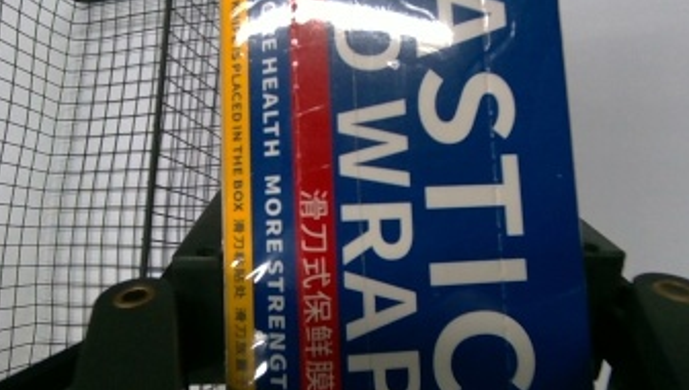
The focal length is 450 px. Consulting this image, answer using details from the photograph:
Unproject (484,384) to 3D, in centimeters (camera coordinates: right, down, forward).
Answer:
(1.9, 2.6, 6.3)

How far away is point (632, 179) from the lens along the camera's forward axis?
0.226 m

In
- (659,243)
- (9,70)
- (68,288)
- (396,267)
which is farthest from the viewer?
(9,70)

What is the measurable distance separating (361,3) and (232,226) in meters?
0.037

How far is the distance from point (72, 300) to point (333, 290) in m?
0.303

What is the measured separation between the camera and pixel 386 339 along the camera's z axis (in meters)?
0.062

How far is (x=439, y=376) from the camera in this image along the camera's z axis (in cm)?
6.2

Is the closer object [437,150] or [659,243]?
[437,150]

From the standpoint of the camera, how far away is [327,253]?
62 mm

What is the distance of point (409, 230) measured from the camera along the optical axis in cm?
6.2

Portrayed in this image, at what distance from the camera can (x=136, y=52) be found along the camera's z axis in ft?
1.041

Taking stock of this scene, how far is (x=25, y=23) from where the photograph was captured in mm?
350

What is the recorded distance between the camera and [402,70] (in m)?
0.063

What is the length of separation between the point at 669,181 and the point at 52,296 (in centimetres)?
37.8

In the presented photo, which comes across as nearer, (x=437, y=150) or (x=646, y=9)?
(x=437, y=150)

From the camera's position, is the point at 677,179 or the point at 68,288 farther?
the point at 68,288

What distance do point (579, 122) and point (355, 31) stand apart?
21.3 cm

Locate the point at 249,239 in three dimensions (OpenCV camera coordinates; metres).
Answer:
(-0.014, 0.006, 0.063)

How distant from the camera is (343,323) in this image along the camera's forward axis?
0.205 ft

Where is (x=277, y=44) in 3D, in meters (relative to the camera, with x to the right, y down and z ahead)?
(-0.010, -0.022, 0.064)

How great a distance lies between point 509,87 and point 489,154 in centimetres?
1.0

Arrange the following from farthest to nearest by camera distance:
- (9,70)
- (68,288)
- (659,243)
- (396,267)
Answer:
1. (9,70)
2. (68,288)
3. (659,243)
4. (396,267)
